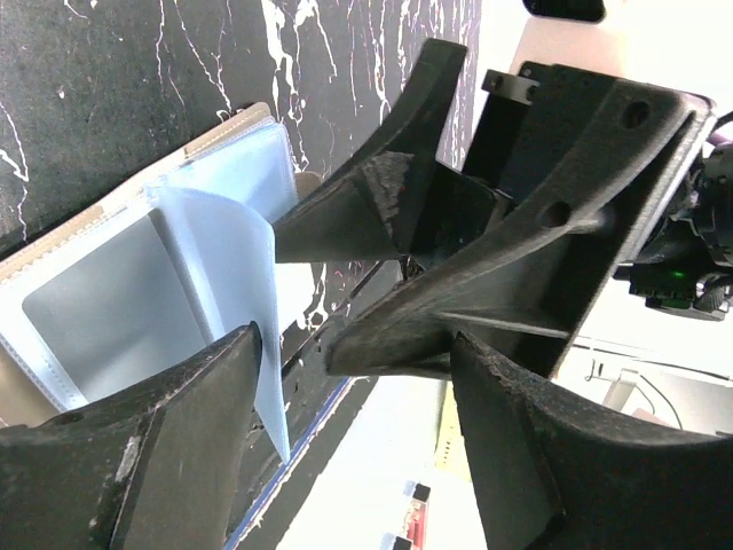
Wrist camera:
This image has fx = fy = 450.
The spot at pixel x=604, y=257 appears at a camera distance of 5.4 inches.
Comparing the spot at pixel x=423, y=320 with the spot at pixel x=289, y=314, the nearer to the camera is the spot at pixel x=423, y=320.
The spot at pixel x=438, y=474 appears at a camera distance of 36.3 inches.
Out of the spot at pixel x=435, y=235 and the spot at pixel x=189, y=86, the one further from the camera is the spot at pixel x=435, y=235.
